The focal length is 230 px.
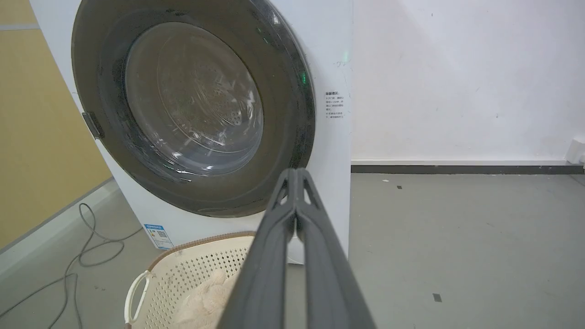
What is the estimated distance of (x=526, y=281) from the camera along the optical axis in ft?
1.713

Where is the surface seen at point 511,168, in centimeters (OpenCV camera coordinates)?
(88.8, 1.9, 86.6)

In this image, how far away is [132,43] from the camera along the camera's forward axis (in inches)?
15.66

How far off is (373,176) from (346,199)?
569 mm

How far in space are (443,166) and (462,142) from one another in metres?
0.116

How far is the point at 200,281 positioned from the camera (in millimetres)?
603

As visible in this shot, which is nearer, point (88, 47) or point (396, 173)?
point (88, 47)

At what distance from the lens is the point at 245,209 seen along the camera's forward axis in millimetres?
499

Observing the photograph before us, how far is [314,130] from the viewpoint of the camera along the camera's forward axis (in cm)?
36.9

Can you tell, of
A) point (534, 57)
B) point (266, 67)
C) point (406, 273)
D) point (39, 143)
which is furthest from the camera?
point (39, 143)

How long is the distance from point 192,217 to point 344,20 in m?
0.567

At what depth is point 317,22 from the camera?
32.3 centimetres

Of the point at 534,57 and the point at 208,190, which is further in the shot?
the point at 534,57

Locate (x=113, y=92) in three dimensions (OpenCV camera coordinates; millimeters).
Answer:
(-359, -143, 441)

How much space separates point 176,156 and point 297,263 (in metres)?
0.425

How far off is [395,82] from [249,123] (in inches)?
23.47

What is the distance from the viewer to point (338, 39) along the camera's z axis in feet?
1.077

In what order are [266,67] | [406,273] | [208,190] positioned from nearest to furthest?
1. [266,67]
2. [208,190]
3. [406,273]

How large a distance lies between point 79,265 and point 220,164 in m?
0.690

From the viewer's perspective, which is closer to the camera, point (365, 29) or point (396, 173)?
point (365, 29)

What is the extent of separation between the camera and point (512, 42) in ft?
2.211

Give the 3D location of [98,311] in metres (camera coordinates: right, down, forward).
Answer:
(-0.527, 0.407, 0.584)

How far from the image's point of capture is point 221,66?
0.419m
